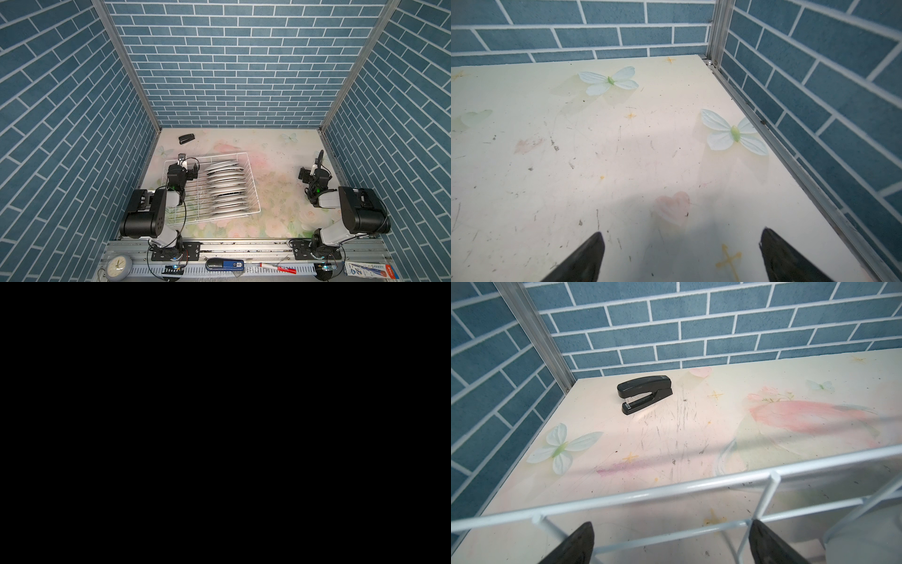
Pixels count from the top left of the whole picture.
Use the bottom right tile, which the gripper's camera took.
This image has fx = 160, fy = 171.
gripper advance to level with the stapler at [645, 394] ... 25 centimetres.
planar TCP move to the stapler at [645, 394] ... Left 5 centimetres, up 2 centimetres.
